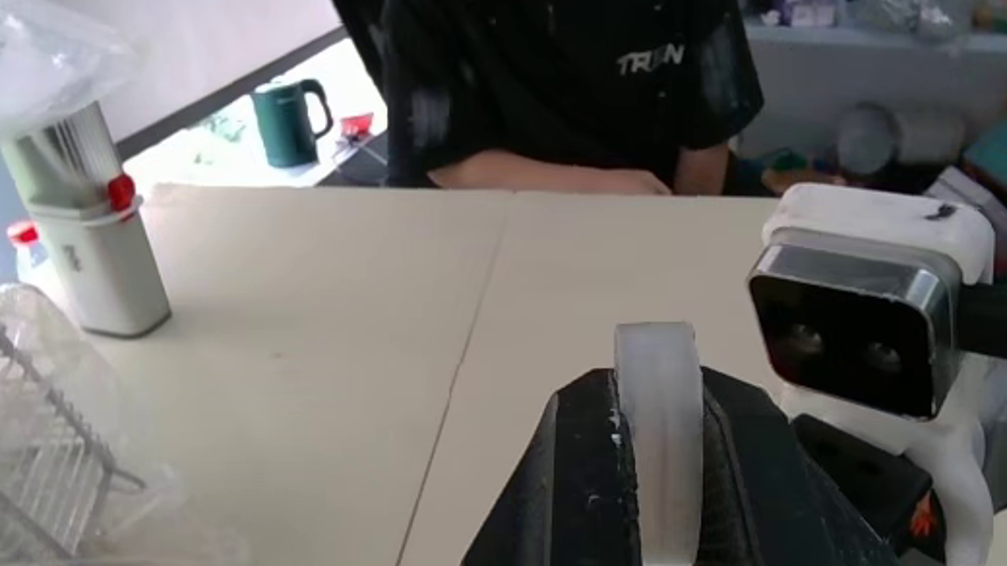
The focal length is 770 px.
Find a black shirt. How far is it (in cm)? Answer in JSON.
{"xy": [618, 66], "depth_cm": 92.4}
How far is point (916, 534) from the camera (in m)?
0.179
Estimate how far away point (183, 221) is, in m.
0.700
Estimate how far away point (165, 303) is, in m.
0.561
